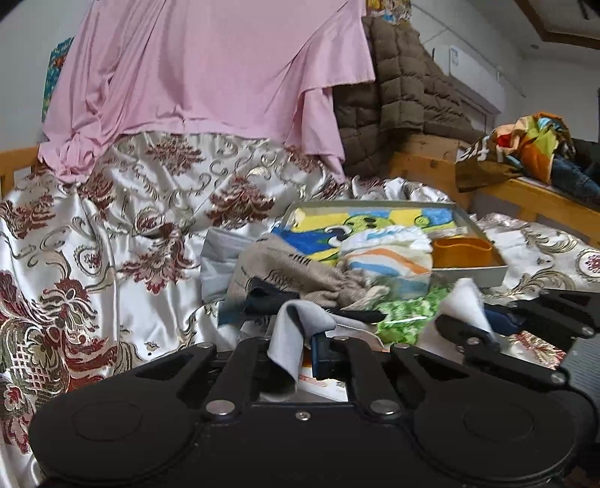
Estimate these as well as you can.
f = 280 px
[request] Please estimate how far the grey cloth at (295, 323) lies from the surface at (173, 269). Use millimeters.
[reply] 238 mm
[request] Which has the lower depth value, the beige drawstring pouch at (288, 270) or the surface at (416, 131)?
[reply] The beige drawstring pouch at (288, 270)
[request] How far does the camera sit from the bed at (123, 232) (millimeters)?
[reply] 425 mm
[request] Is the grey cloth at (295, 323) nearer than 300 mm to the camera or not?
[reply] Yes
[request] Is the surface at (171, 327) nearer the camera than the surface at (359, 214), or is it the reverse?
[reply] The surface at (171, 327)
